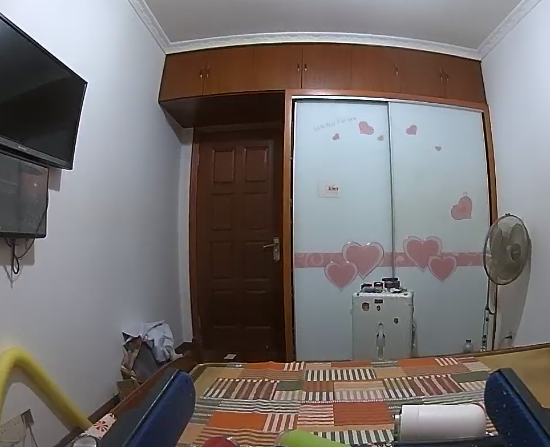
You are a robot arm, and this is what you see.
Prompt: Are the camera and the surface at column 215, row 44 separated by more than 4 feet?
Response: yes

Prompt: Give a pixel on a patchwork cover, and its distance along the optical axis in feet. Write null for anything that's not in the picture.
Response: column 340, row 389, 3.9 feet

Prompt: Checking: how far is the surface at column 320, row 277 from my camera right now?
Response: 7.8 feet, roughly.

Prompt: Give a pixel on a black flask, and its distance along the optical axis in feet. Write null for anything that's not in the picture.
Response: null

